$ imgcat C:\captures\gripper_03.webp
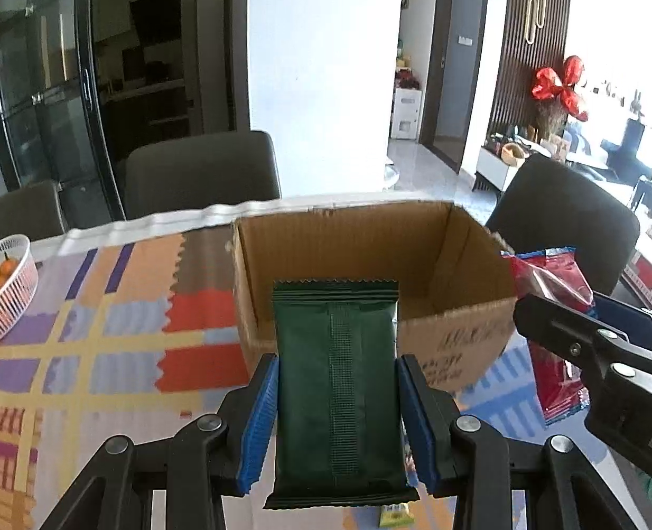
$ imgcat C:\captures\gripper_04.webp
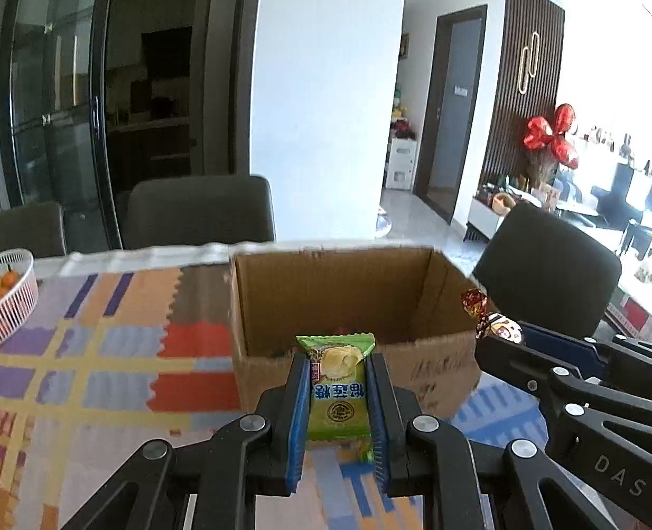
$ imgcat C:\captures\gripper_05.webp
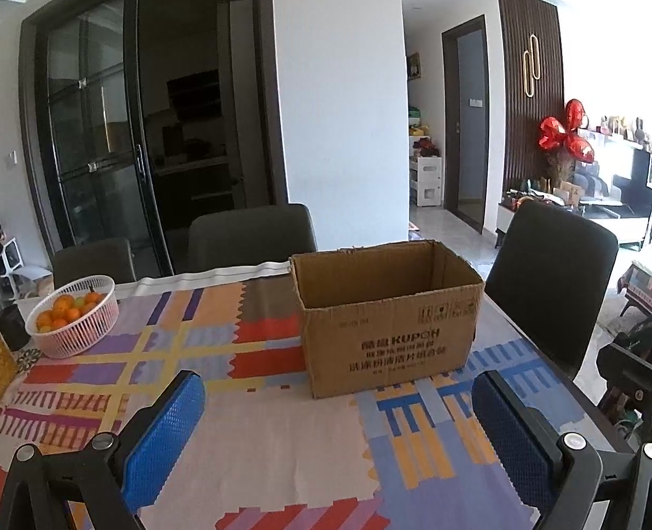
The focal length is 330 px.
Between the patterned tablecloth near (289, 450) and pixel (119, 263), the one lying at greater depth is pixel (119, 263).
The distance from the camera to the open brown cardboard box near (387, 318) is 36.4 cm.
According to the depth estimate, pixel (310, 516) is 26.1 cm from the camera.
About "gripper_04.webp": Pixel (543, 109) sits 201.7 cm from the camera.
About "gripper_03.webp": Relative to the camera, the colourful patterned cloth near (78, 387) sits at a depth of 29.3 cm.
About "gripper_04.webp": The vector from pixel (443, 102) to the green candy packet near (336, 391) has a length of 370.1 cm.
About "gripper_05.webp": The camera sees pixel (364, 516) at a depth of 25.6 cm.
